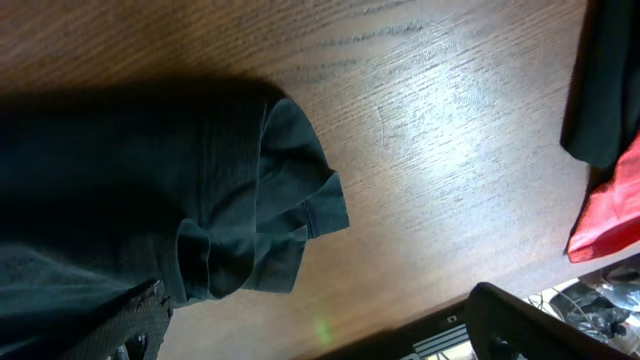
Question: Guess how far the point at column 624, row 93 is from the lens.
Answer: 18.5 cm

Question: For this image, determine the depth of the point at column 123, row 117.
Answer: 14.1 cm

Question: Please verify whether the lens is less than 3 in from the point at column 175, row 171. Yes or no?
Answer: no

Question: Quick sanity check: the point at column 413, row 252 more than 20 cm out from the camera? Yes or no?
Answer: yes

